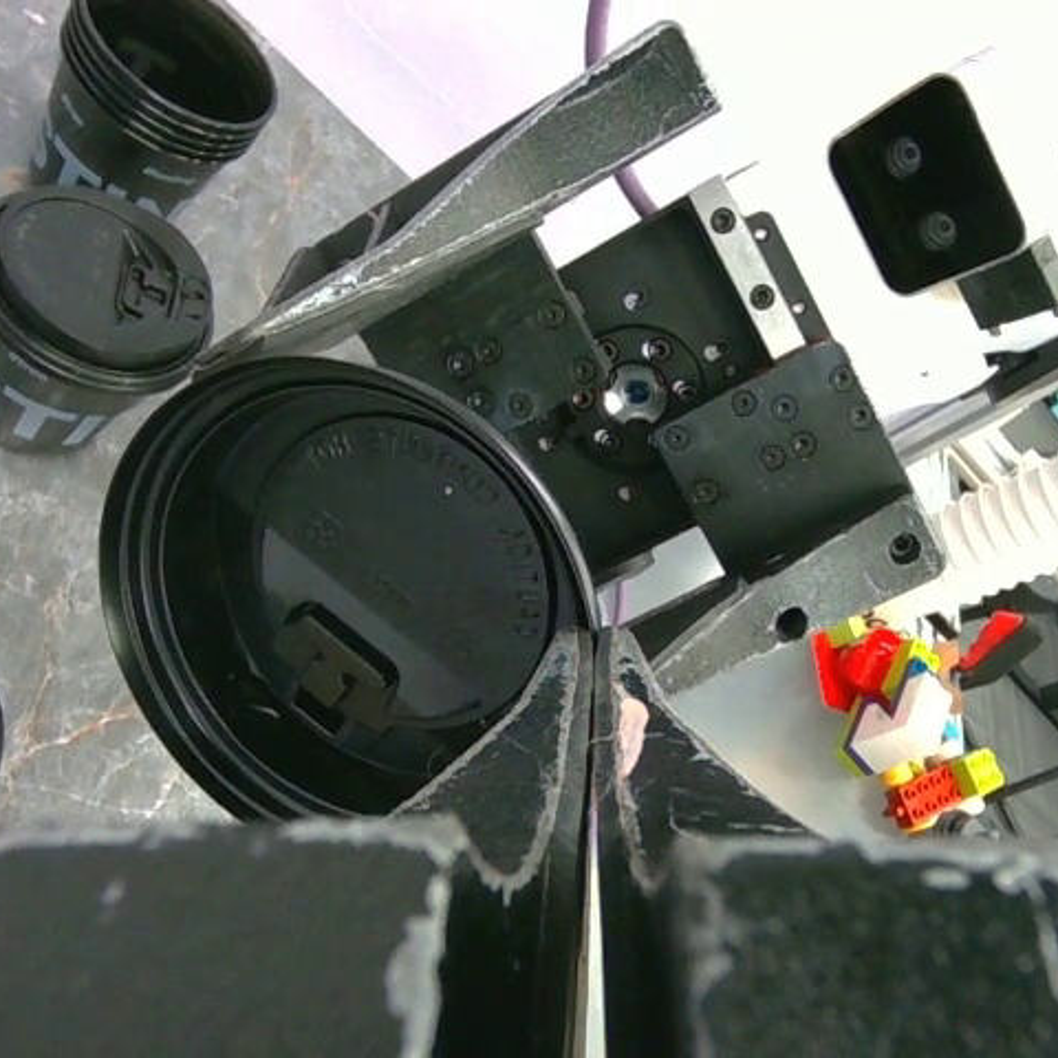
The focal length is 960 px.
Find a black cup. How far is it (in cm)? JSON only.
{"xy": [87, 320], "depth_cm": 35.2}
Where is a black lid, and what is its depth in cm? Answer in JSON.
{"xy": [340, 567], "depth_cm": 18.0}
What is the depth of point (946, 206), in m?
0.21
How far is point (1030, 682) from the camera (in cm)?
344.3
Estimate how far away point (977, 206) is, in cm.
20.7
